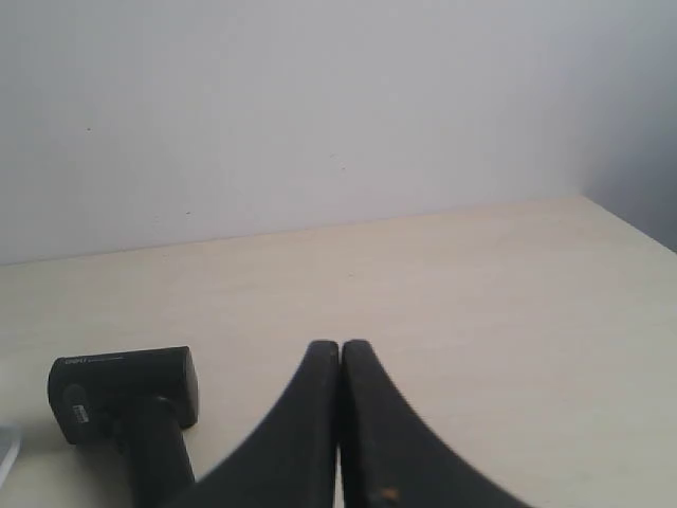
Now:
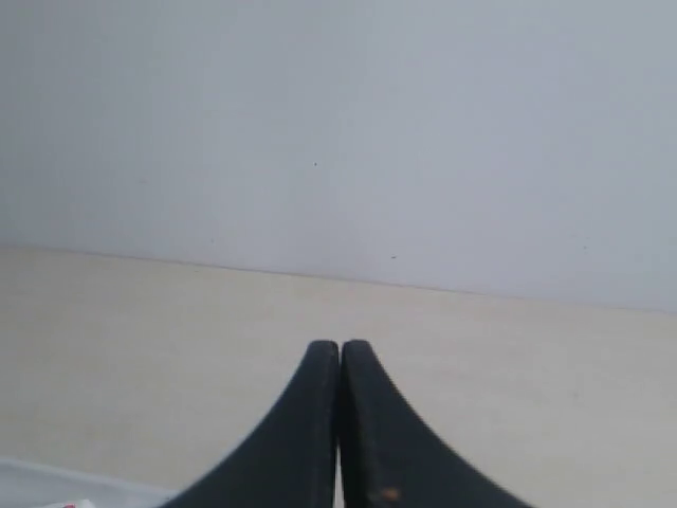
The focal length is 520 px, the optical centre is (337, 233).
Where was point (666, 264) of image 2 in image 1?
[398, 168]
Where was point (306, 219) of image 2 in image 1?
[83, 188]
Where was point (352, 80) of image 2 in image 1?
[100, 35]
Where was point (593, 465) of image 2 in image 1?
[358, 309]
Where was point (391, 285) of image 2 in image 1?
[184, 241]
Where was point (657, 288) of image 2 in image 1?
[398, 192]
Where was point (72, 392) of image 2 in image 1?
out of view
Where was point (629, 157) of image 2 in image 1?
[345, 77]
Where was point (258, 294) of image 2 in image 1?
[42, 275]
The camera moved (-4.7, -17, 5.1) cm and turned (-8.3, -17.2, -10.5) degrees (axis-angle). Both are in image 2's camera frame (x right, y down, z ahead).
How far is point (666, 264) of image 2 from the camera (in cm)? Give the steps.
Same point in image 1: (398, 168)
Lens distortion: small
With the camera's turn undone = (398, 168) rotated by (8.3, 17.2, 10.5) degrees = (591, 109)
Shift in y = 109 - 264 = -155 px
Pixels from centre = 109 - 233 = -124 px
Depth = (focal length * move down - pixels from centre * move ahead) / shift = (520 * (-17) - (-124) * 5.1) / (-155) = (-8840 - (-632.4)) / (-155) = -8207.6 / (-155) = 53.0 cm
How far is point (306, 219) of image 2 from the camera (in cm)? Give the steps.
Same point in image 1: (83, 188)
Lens distortion: small
With the camera's turn undone = (83, 188) rotated by (8.3, 17.2, 10.5) degrees = (269, 89)
Shift in y = 89 - 219 = -130 px
Pixels from centre = 89 - 233 = -144 px
Depth = (focal length * move down - pixels from centre * move ahead) / shift = (520 * (-17) - (-144) * 5.1) / (-130) = (-8840 - (-734.4)) / (-130) = -8105.6 / (-130) = 62.4 cm
